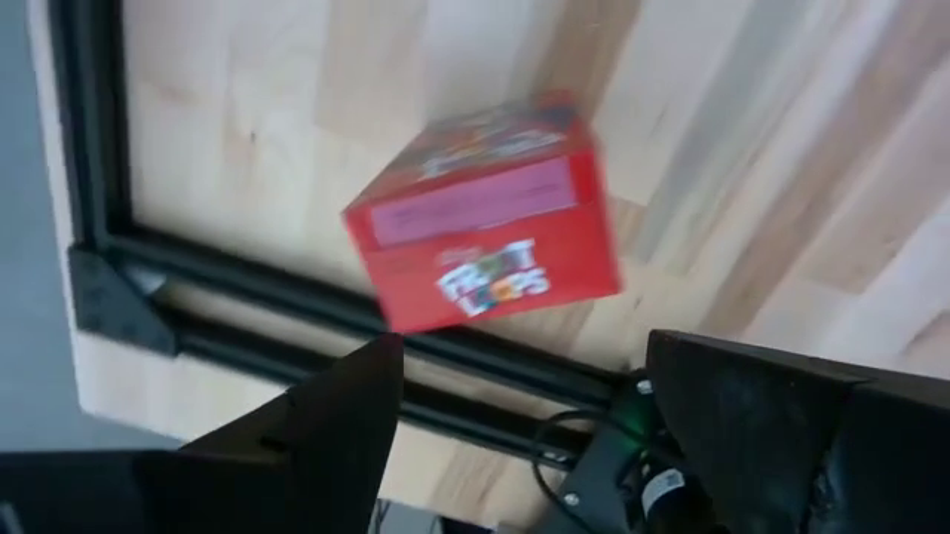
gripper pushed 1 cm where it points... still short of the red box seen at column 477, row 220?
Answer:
yes
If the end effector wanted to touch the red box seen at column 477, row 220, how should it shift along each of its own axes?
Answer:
Go 11 mm left, 25 mm up and 25 mm forward.
